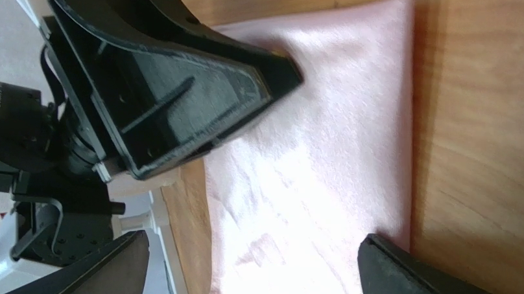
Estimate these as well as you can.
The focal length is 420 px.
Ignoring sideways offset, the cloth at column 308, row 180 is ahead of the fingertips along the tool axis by 4.5 cm.
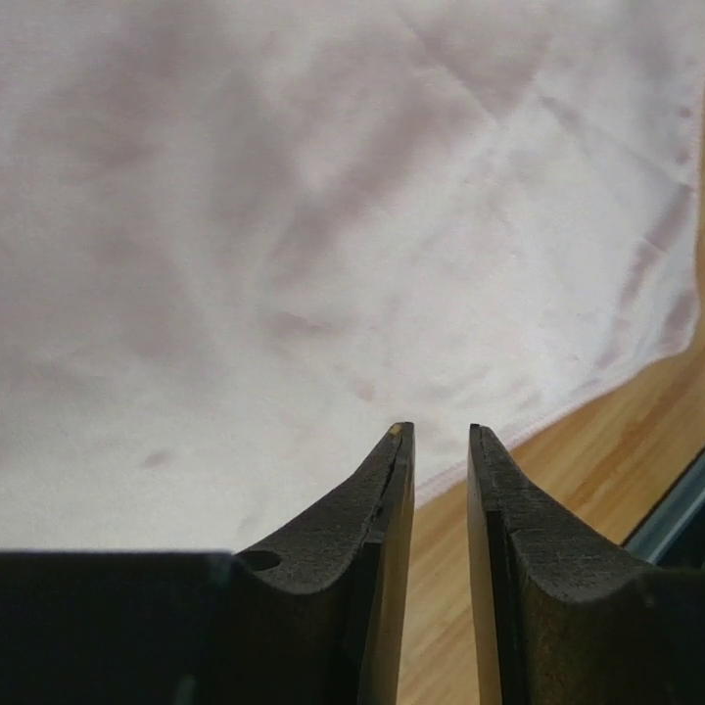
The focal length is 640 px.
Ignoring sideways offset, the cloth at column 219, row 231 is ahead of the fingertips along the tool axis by 7.5 cm.
